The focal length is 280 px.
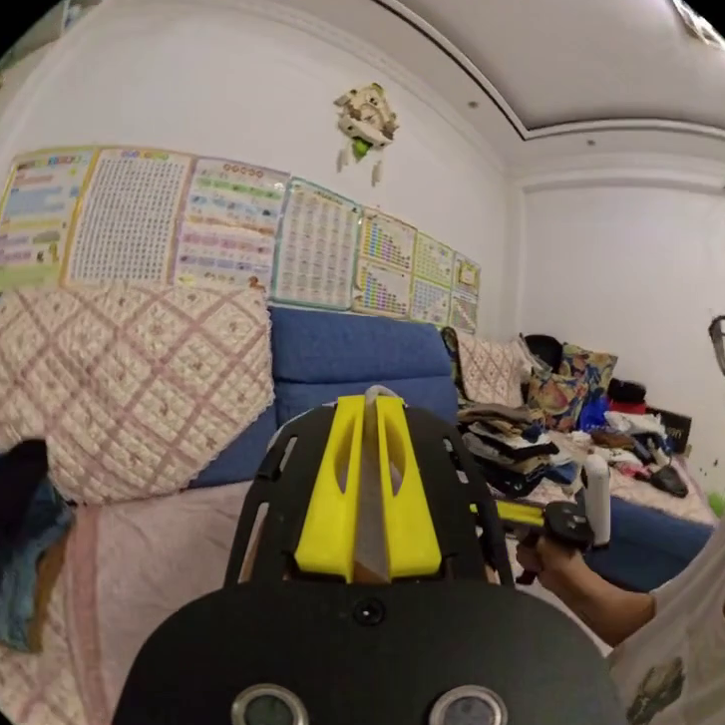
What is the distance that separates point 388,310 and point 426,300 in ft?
1.56

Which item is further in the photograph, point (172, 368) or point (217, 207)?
point (217, 207)

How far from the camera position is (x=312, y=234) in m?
1.83

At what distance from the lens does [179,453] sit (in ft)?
2.97

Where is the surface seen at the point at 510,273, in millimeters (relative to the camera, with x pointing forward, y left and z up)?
(3442, -1985, 1258)

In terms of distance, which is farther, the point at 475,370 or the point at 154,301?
the point at 475,370

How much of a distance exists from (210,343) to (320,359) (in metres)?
0.54

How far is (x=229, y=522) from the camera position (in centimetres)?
83.6

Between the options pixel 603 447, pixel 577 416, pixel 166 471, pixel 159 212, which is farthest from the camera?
pixel 577 416

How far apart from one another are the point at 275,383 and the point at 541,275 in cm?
367.7

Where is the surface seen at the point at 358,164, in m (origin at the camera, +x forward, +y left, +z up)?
(1.930, 0.047, 1.565)

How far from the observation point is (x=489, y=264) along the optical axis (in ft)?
10.24

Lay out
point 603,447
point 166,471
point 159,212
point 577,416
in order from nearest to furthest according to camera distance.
point 166,471 → point 159,212 → point 603,447 → point 577,416

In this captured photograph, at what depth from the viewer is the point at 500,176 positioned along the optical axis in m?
3.22

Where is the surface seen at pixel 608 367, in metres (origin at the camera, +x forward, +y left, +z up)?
(2.376, -2.712, 0.034)

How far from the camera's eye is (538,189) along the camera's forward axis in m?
3.18

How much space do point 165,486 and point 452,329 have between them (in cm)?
216.0

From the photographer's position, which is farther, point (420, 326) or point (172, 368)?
point (420, 326)

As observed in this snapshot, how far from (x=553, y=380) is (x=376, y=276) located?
2.19 metres

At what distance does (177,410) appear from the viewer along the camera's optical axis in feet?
3.05

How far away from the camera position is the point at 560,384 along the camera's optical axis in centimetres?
256.4

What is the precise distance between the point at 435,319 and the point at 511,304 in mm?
1589

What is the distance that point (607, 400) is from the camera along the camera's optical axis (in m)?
2.40
